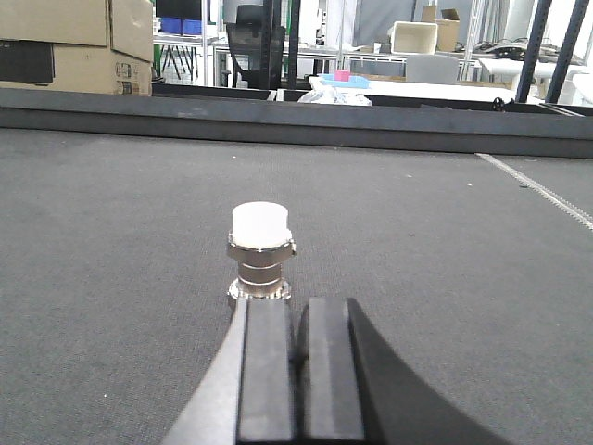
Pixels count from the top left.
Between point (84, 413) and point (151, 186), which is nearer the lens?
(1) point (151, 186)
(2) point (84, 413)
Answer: 2
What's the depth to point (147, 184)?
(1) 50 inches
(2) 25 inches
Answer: 2
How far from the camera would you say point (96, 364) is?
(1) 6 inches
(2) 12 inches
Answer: 2
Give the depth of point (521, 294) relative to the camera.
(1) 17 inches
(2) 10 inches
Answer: 1
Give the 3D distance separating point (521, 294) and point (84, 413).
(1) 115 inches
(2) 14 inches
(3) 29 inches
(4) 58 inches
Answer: 2
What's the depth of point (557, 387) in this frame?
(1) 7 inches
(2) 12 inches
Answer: 2
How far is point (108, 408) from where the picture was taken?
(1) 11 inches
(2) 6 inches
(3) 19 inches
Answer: 1
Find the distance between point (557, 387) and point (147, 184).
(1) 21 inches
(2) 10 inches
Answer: 1
